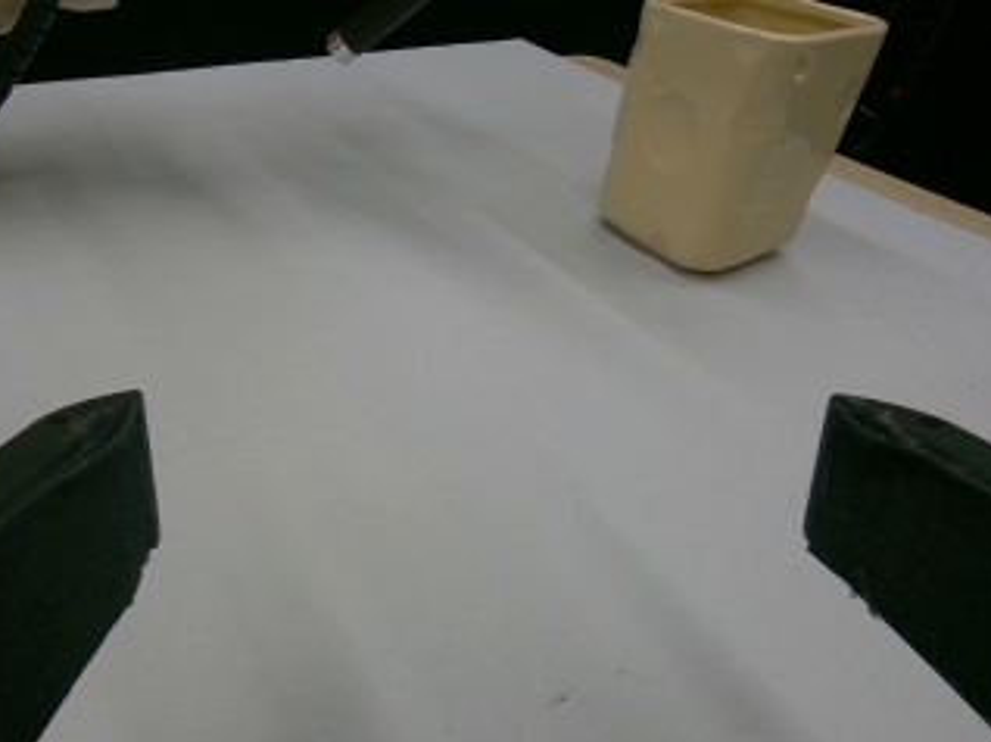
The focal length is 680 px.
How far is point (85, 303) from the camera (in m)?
0.288
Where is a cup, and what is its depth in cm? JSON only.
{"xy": [746, 70], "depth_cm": 26.5}
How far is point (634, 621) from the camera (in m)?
0.182
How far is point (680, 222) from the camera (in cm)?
31.3
